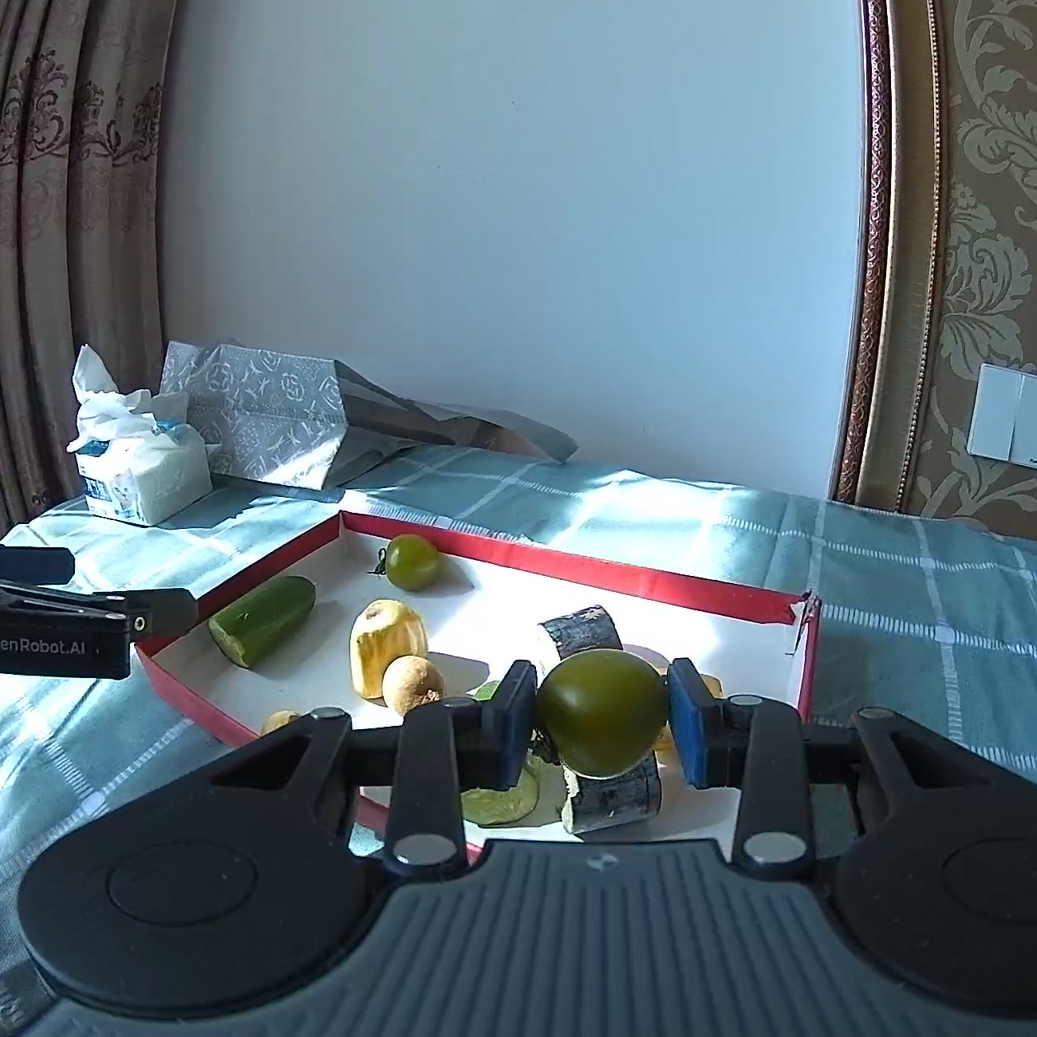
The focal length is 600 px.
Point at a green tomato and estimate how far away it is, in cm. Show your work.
Position in the image: (413, 563)
Edges: (412, 534), (412, 591)
Size in the image = 591 − 534 = 57 px
Actual size ≈ 3.5 cm
Depth = focal length × actual size ÷ size in the image = 600 × 3.5 ÷ 57 = 36.8 cm
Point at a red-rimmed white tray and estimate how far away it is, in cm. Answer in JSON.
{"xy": [755, 639], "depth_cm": 30.7}
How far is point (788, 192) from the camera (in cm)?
53.1
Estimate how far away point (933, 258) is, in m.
0.436
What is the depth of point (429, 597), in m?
0.345
